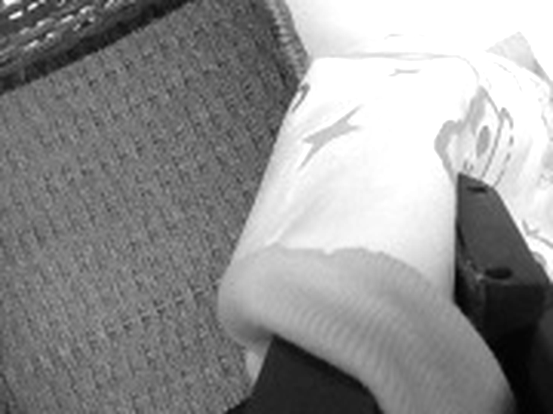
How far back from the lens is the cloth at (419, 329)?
approximately 73 mm
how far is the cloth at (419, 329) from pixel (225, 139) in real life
approximately 360 mm
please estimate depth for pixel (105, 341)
approximately 427 mm
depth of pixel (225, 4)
approximately 432 mm
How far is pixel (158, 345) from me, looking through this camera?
approximately 421 mm
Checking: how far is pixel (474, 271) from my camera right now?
approximately 85 mm
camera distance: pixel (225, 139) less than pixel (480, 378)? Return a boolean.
false
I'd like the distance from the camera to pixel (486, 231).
approximately 95 mm
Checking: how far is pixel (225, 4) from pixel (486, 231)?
approximately 368 mm
